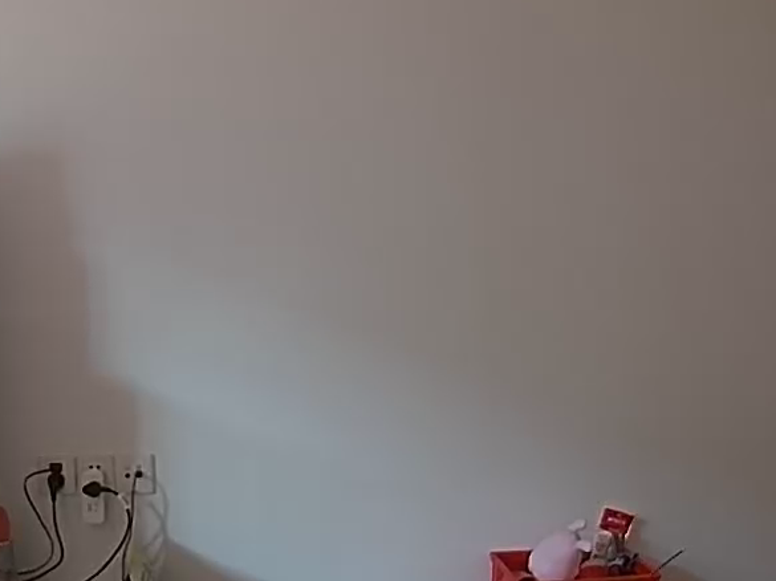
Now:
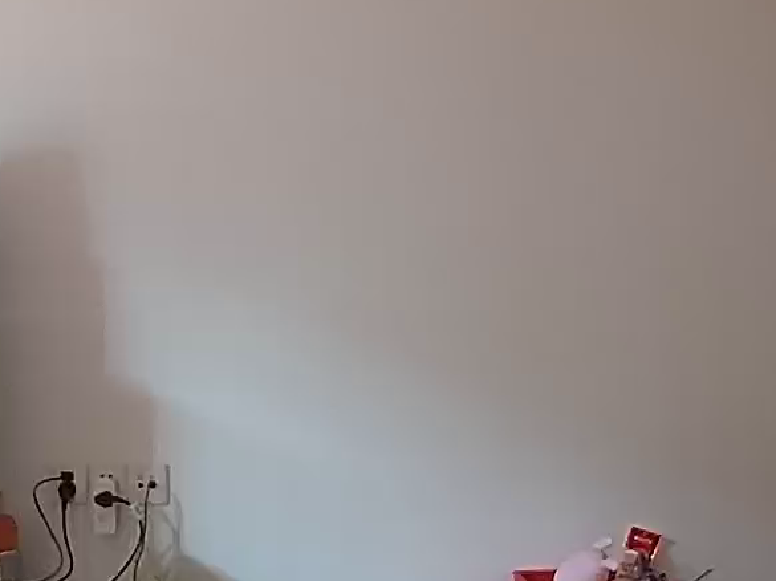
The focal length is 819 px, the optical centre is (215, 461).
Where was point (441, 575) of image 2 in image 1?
[420, 555]
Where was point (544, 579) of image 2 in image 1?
[520, 559]
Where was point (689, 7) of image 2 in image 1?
out of view
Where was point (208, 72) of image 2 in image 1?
[187, 71]
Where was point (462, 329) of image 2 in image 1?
[437, 319]
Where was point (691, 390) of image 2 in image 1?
[663, 375]
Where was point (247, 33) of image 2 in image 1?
[225, 32]
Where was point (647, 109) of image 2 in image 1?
[619, 100]
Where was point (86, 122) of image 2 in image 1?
[68, 122]
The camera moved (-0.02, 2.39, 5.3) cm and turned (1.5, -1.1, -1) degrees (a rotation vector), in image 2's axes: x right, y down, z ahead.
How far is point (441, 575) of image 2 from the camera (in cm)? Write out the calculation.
Match in image 1: (420, 555)
Lens distortion: small
Corrected for the turn = (420, 555) rotated by (-1.5, 1.1, 1) degrees = (436, 581)
Parallax in y = 581 - 575 = 6 px, too small to triangulate
Depth ≈ 167.8 cm
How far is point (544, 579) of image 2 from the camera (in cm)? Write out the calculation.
Match in image 1: (520, 559)
Lens distortion: too large to triangulate
Depth ≈ 160.5 cm
